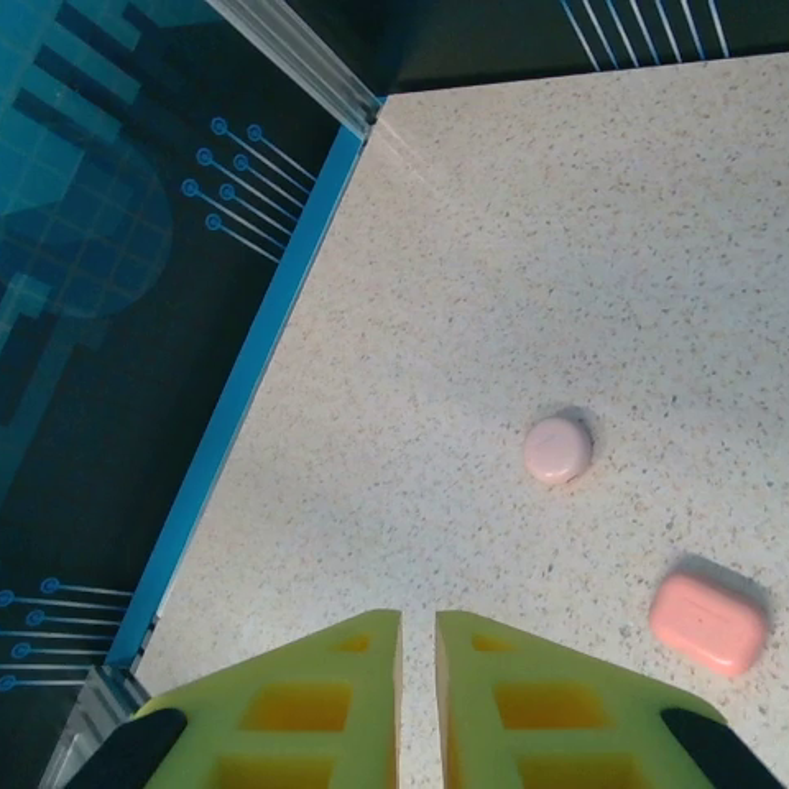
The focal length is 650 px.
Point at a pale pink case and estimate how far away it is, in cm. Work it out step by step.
Location: (699, 620)
Opposite edges: (690, 657), (724, 589)
Size in the image = √((724 − 690)² + (657 − 589)²) = 76 px
True size ≈ 4.2 cm
Depth = focal length × true size ÷ size in the image = 650 × 4.2 ÷ 76 = 35.9 cm
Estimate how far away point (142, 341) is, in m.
0.68
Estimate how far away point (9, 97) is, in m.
0.55
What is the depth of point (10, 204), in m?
0.57
